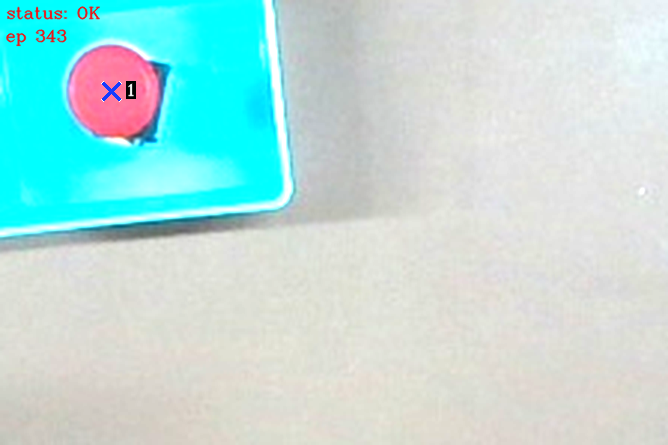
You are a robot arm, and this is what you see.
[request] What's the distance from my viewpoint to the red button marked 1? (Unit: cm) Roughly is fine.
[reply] 49 centimeters.
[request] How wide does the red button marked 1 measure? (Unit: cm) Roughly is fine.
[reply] 4 centimeters.
